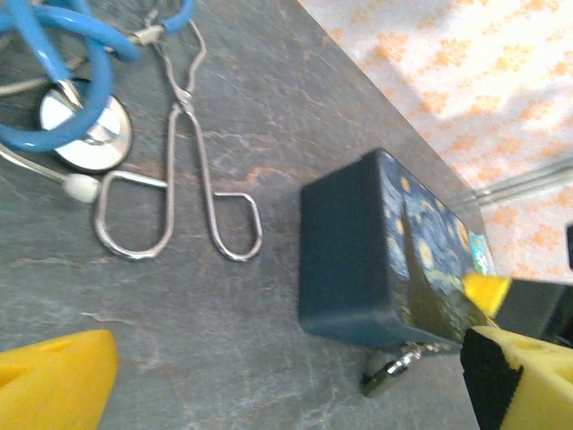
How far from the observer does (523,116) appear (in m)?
0.63

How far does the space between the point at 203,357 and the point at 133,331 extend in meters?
0.04

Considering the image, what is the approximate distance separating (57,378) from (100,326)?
8.8 centimetres

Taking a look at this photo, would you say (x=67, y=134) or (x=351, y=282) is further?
(x=351, y=282)

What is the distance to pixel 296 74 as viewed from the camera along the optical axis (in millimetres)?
357

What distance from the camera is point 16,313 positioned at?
0.441 feet

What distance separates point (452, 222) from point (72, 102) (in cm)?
31.3

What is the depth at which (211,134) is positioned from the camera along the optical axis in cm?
24.2

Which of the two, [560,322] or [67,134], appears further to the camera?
[560,322]

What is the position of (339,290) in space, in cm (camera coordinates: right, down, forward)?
(3.7, 4.8, 22.5)

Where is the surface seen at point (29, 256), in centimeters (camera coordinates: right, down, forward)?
(-10.4, 1.7, 14.3)

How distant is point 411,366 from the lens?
0.34m

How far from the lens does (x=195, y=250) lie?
0.20 meters

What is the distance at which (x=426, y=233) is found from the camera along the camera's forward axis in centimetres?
27.1

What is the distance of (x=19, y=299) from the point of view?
5.37 inches

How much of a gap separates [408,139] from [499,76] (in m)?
0.17

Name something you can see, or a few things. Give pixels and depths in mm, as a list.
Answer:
- padlock (391,370): 266 mm
- painted box (350,256): 229 mm

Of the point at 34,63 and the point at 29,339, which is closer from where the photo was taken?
the point at 29,339
